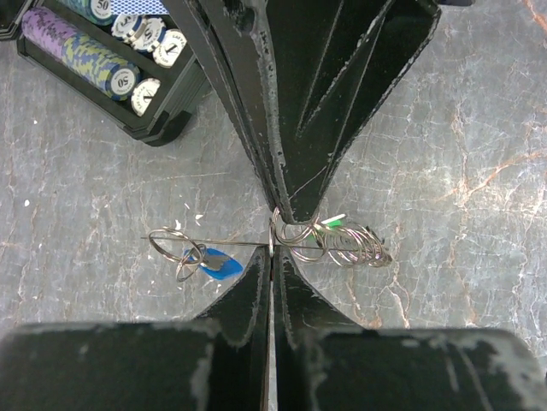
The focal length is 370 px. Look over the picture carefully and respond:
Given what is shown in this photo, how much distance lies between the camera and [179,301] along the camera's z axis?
0.38 metres

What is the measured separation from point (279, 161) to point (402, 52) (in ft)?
0.16

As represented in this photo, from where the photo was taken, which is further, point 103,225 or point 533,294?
point 103,225

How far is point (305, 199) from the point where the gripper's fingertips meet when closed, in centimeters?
3.2

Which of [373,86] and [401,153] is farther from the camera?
[401,153]

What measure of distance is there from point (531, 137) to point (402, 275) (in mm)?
159

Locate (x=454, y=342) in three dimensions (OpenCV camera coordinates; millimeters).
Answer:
(16, 12, 32)

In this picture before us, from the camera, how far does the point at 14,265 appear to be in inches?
17.14

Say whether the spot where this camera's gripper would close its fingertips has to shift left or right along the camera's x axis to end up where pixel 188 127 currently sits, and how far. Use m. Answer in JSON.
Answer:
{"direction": "left", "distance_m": 0.089}

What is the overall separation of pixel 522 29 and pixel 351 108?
298 mm

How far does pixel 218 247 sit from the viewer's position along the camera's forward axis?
1.219 ft

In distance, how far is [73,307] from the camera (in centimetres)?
40.9

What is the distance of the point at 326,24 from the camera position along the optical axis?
0.321 ft

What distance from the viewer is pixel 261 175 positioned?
0.12 meters

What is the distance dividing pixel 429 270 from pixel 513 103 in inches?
6.30

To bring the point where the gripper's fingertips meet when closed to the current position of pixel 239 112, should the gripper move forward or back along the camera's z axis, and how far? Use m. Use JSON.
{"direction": "back", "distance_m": 0.042}

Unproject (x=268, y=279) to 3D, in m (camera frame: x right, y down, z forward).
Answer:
(-0.001, 0.022, 0.110)

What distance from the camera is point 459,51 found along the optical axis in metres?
0.33

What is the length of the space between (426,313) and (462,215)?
0.09 metres

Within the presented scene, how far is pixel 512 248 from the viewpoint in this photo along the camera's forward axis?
0.994 ft

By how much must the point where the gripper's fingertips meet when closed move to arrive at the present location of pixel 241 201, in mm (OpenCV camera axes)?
(-32, -23, 219)

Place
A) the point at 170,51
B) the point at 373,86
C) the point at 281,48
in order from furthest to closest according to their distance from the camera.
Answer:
1. the point at 170,51
2. the point at 373,86
3. the point at 281,48

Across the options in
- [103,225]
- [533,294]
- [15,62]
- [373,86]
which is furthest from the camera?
[15,62]

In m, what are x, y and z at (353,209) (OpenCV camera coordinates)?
(0.073, 0.003, 0.339)

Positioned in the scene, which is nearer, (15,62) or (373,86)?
(373,86)

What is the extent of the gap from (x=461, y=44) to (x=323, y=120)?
287 mm

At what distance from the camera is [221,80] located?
103 mm
